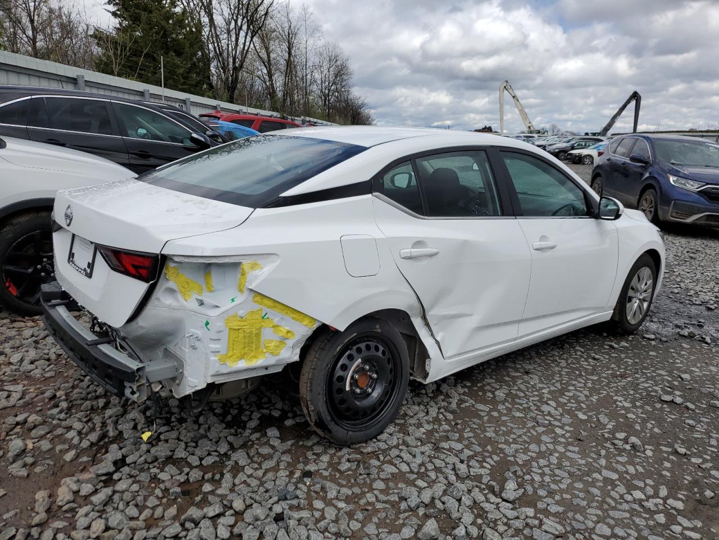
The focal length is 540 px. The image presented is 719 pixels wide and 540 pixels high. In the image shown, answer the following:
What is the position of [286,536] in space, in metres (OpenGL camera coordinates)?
(-0.30, -1.09, -2.22)

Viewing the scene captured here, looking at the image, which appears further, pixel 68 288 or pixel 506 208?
pixel 506 208

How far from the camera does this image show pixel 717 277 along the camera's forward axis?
680 centimetres

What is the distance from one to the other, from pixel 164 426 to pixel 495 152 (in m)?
2.55

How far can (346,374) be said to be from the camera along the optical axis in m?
2.69

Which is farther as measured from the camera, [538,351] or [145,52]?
[145,52]

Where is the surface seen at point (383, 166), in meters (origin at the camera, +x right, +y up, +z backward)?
(0.12, 0.53, -2.81)

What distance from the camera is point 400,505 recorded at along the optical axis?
246 centimetres

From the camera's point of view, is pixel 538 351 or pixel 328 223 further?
pixel 538 351

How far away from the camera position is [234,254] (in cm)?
219

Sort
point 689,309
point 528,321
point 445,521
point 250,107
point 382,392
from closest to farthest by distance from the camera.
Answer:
point 445,521 < point 382,392 < point 528,321 < point 689,309 < point 250,107

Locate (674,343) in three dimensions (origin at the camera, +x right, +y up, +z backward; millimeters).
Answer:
(2688, -630, -4621)

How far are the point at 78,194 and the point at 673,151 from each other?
33.0 ft

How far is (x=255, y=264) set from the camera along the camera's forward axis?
2244 millimetres

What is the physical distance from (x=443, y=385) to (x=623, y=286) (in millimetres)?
1861

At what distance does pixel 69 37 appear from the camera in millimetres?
26391

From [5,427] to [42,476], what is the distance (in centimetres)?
54

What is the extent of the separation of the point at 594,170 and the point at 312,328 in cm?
1129

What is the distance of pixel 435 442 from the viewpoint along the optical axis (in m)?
2.96

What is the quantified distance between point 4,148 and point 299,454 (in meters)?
3.19

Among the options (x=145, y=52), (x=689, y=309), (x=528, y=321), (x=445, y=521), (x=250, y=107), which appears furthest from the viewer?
(x=250, y=107)

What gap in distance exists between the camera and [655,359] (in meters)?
4.28

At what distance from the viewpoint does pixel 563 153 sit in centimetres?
3120
